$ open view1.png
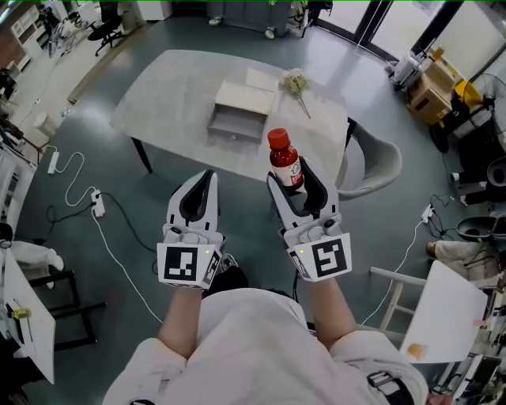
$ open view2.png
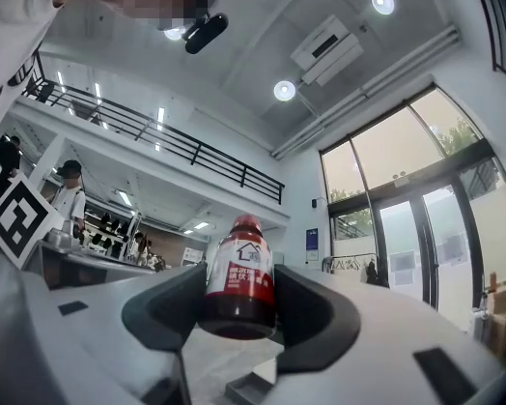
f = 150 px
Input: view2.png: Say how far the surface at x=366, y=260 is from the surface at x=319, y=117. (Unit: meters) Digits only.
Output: 3.43
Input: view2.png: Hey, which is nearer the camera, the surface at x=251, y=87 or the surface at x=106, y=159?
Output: surface at x=106, y=159
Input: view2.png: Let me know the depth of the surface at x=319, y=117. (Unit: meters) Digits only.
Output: 3.34
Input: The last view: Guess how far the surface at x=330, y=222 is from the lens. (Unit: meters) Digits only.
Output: 3.11
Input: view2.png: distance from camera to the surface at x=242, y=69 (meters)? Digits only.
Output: 3.18
